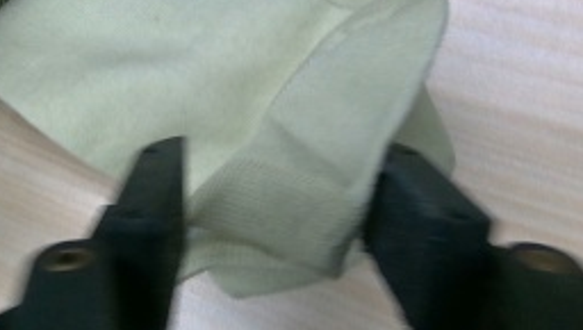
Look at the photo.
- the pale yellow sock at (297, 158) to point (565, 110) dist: 9.3 centimetres
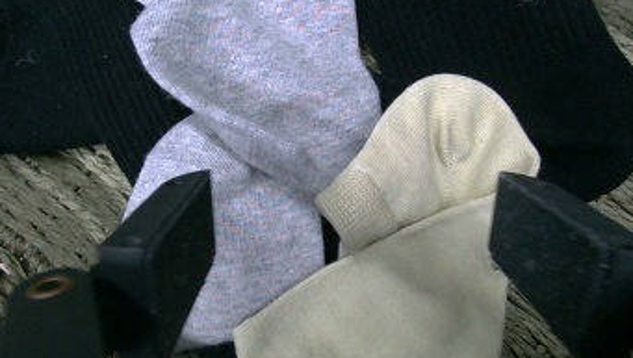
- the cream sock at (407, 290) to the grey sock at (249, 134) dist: 7.4 centimetres
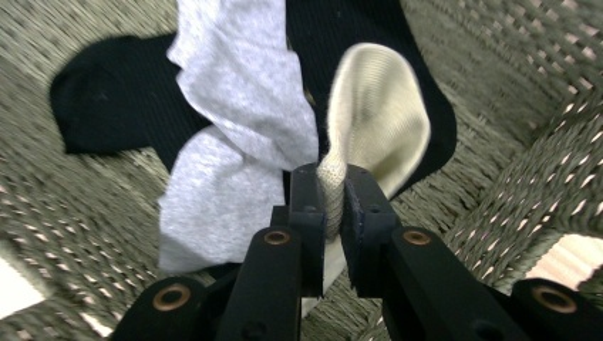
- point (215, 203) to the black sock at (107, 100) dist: 10.0 centimetres
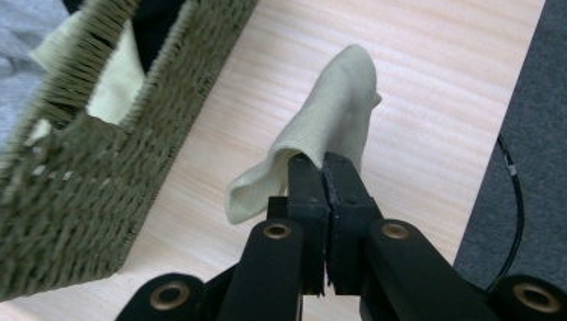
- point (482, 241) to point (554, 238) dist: 16.9 centimetres
